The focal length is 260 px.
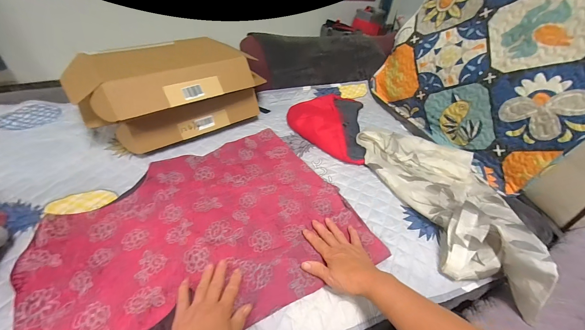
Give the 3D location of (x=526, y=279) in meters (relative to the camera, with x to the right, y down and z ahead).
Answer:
(0.438, 0.214, 0.482)

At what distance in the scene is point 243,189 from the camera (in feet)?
2.018

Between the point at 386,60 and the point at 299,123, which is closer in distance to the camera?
the point at 299,123

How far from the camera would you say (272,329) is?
1.366ft

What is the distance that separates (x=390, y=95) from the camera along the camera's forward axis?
109.7 centimetres

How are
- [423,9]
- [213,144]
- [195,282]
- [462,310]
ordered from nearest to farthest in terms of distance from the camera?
1. [195,282]
2. [462,310]
3. [213,144]
4. [423,9]

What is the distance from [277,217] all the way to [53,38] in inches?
78.54

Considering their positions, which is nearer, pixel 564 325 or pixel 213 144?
pixel 564 325

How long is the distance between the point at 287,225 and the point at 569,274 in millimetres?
609

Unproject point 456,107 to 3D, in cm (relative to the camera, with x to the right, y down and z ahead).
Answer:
(55.1, -19.2, 86.5)

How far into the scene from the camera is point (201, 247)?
19.35 inches

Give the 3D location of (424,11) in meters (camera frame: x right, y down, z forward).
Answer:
(0.527, -0.615, 1.031)

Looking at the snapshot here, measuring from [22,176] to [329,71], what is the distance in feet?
3.417

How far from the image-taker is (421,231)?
588mm

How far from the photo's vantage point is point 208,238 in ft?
1.680

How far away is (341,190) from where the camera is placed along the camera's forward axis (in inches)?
25.97

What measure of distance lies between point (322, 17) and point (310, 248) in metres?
2.529

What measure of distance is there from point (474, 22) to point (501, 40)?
132 mm

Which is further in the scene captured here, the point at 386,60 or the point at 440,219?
the point at 386,60

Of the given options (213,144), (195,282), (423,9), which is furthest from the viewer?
(423,9)

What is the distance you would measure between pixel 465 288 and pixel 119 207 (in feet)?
2.453

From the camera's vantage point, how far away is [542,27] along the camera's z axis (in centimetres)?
70.9

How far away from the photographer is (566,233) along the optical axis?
657 mm
